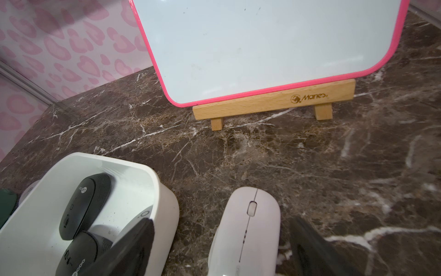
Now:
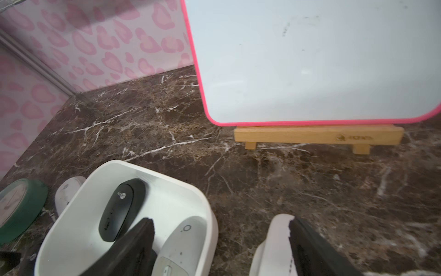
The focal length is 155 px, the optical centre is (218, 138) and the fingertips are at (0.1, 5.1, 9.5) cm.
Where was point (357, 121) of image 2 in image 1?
[312, 81]
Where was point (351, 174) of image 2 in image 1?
[315, 140]
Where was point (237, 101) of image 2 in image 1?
[193, 77]
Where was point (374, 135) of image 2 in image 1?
[327, 92]
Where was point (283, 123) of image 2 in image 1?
[241, 95]
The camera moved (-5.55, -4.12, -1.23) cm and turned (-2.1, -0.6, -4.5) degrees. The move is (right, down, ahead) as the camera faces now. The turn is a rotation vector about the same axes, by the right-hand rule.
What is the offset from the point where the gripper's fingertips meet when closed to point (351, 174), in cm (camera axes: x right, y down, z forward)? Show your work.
Same point in image 1: (315, 140)
Lens distortion: small
With the camera's turn undone = (315, 140) rotated by (2.1, 0.6, 4.5) degrees = (317, 142)
Disparity in x = 317 - 351 = -34 px
Pixels from centre = 317 - 218 = 99 px
Depth = (focal length · move right - pixels from centre · move ahead) / disparity = (155 · (-5.55) - 99 · (-1.23)) / (-34) = (-860.25 - (-121.77)) / (-34) = -738.48 / (-34) = 21.7 cm
Right of the camera ≈ 18.6 cm
Down from the camera ≈ 4.7 cm
Offset = (right, down, depth) - fingertips = (18.6, 4.7, 21.7) - (0.1, 5.1, 9.5) = (18.5, -0.4, 12.2) cm
Between the fingers? no
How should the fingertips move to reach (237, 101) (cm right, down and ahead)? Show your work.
Same point in image 1: (193, 77)
Lens distortion: small
With the camera's turn undone = (193, 77) rotated by (2.1, 0.6, 4.5) degrees = (199, 69)
Disparity in x = 199 - 237 = -38 px
Pixels from centre = 199 - 218 = -19 px
Depth = (focal length · move right - pixels from centre · move ahead) / disparity = (155 · (-5.55) - (-19) · (-1.23)) / (-38) = (-860.25 - 23.37) / (-38) = -883.62 / (-38) = 23.3 cm
Right of the camera ≈ 2.8 cm
Down from the camera ≈ -5.2 cm
Offset = (right, down, depth) - fingertips = (2.8, -5.2, 23.3) - (0.1, 5.1, 9.5) = (2.7, -10.3, 13.8) cm
Between the fingers? no
